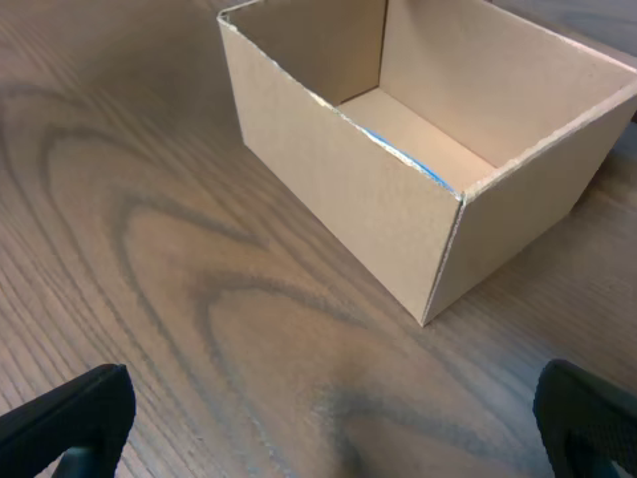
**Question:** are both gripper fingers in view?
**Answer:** yes, both are visible

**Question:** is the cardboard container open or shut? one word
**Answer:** open

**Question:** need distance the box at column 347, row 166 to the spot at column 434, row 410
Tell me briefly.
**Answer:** Straight line: 0.125 m.

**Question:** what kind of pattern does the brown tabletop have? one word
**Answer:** woodgrain

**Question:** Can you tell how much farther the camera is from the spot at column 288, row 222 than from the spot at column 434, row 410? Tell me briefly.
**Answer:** 0.076 m.

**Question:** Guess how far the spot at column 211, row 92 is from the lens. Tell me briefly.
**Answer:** Estimated at 0.374 m.

